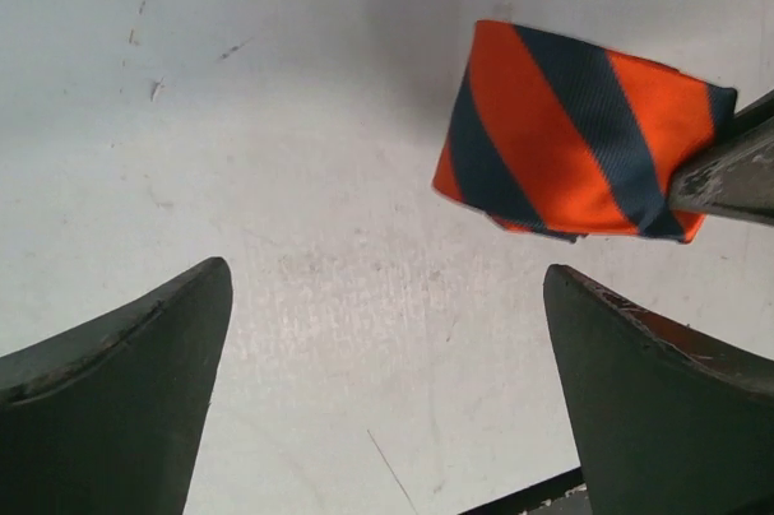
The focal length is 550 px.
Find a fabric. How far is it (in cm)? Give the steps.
Position in the image: (579, 120)
Opposite edges: (453, 109), (674, 171)
Size in pixels = sqrt((674 - 453)^2 + (171 - 109)^2) = 230 px
Actual size ≈ 7.5 cm
Distance = focal length * actual size / size in pixels = 550 * 7.5 / 230 = 17.9 cm
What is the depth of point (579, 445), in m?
0.123
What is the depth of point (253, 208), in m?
0.229
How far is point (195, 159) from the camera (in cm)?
21.7
